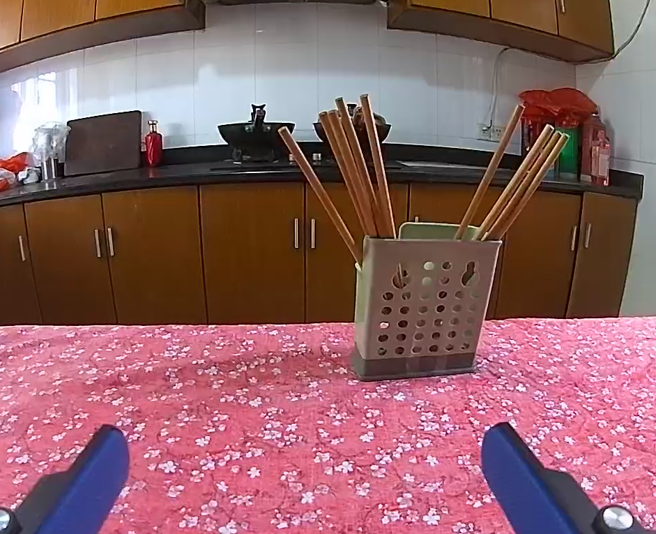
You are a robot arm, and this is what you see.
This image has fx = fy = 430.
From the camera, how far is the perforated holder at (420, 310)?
Close to 40.2 cm.
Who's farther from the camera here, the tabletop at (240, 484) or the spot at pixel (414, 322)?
The more distant is the spot at pixel (414, 322).
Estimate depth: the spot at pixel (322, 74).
About 194.7 cm.
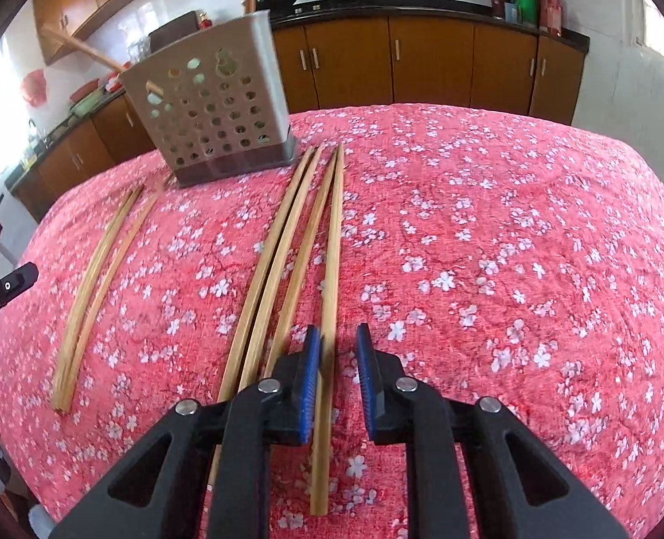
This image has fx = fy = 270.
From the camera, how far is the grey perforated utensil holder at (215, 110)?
Close to 18.5 cm.
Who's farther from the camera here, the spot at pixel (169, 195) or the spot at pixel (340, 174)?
The more distant is the spot at pixel (169, 195).
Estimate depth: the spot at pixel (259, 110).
About 19.2 cm.
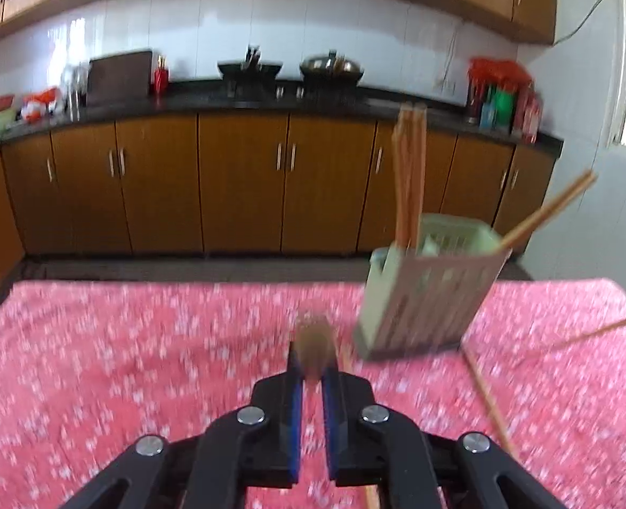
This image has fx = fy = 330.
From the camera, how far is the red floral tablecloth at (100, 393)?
Close to 25.1 cm.
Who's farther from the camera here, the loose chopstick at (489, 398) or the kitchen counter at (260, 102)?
The more distant is the kitchen counter.
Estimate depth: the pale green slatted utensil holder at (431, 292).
About 29.2 cm.
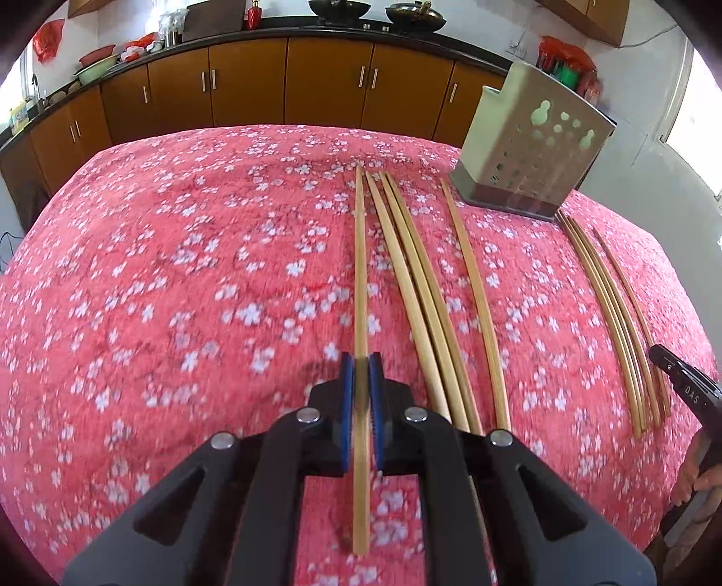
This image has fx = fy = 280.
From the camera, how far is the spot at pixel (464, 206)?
Close to 23.1 cm.
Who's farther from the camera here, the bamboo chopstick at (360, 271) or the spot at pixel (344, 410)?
The more distant is the bamboo chopstick at (360, 271).
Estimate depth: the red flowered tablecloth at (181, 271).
About 14.4 cm.
